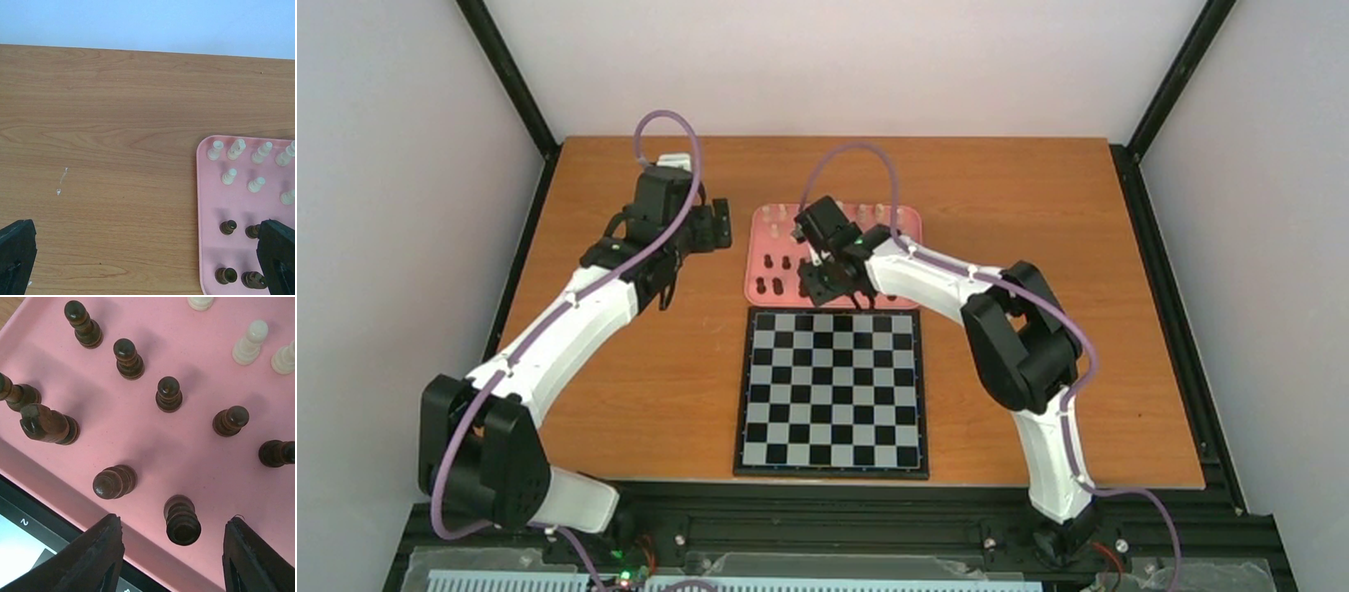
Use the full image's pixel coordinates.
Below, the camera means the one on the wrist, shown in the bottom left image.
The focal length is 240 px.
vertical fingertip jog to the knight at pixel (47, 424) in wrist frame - Up 33 mm.
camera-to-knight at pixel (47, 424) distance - 108 mm.
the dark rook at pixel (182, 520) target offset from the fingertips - Right 2 mm, then up 6 mm, then back 1 mm.
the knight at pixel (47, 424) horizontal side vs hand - Left.
